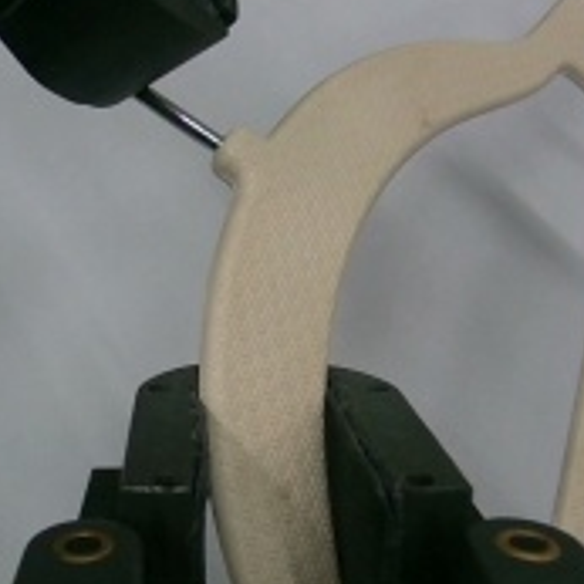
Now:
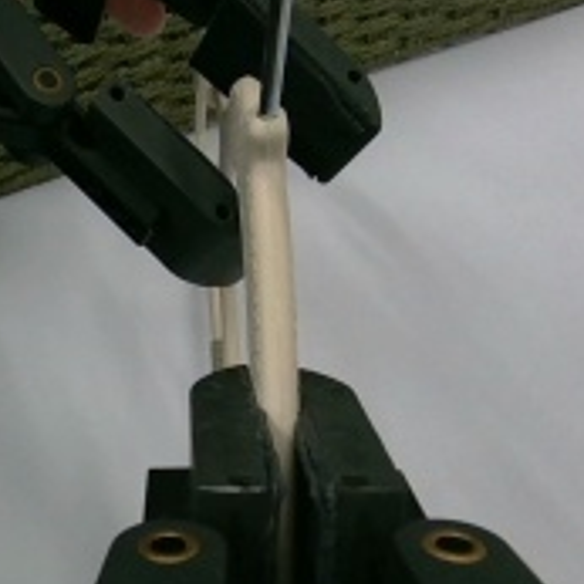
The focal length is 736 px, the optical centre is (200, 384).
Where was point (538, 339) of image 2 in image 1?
[547, 114]
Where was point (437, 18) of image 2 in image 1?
out of view
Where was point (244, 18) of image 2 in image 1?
moved
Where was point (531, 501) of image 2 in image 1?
[558, 315]
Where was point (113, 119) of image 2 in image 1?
moved
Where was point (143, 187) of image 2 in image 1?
moved
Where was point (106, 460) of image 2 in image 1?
out of view
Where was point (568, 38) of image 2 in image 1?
out of view
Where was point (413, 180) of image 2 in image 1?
out of view
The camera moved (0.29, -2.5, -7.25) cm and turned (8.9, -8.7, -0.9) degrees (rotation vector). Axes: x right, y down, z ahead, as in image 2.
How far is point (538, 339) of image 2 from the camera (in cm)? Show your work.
In image 1: (547, 114)
Lens distortion: small
Corrected for the turn = (547, 114) rotated by (-8.9, 8.7, 0.9) degrees = (679, 227)
Shift in x = 679 - 538 = 141 px
Pixels from centre = 679 - 200 = 479 px
Depth = (focal length * move right - pixels from centre * move ahead) / shift = (736 * 0.29 - 479 * (-7.25)) / 141 = (213.44 - (-3472.75)) / 141 = 3686.19 / 141 = 26.1 cm
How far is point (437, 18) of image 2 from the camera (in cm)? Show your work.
In image 1: out of view, so can't triangulate
Depth by eye ~ 38.1 cm
